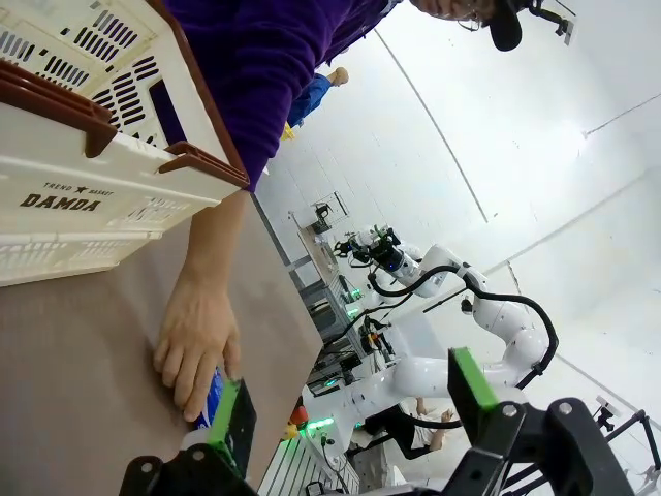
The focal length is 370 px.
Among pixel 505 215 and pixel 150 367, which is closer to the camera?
pixel 150 367

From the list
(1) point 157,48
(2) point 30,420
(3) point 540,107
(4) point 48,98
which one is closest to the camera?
(4) point 48,98

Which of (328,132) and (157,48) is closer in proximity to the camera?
(157,48)

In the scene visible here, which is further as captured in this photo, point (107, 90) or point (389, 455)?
point (389, 455)

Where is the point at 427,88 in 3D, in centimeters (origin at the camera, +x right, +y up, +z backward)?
(88.3, 176.6, -332.7)

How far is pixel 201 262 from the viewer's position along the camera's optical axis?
0.414 metres

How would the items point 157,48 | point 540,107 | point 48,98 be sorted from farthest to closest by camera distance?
1. point 540,107
2. point 157,48
3. point 48,98

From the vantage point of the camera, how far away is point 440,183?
11.429ft

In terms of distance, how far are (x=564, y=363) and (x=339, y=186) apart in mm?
2759

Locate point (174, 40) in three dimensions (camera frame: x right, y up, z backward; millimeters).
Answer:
(-198, 274, -364)

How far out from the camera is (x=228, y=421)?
0.107 meters

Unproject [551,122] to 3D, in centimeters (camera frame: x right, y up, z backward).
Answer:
(209.6, 142.4, -306.7)

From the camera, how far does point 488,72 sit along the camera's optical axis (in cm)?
313.1

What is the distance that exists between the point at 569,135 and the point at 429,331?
2463mm

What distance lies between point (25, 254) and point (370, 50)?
3.896 meters

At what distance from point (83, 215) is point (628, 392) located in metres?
3.095

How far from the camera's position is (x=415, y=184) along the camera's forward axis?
353.5cm

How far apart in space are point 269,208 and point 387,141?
1411mm

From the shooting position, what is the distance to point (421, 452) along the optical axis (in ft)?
8.718

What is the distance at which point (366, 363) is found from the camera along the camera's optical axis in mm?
2591

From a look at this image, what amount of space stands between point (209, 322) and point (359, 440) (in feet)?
9.445

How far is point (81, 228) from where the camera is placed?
23.6cm

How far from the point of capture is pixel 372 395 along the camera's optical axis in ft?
3.107
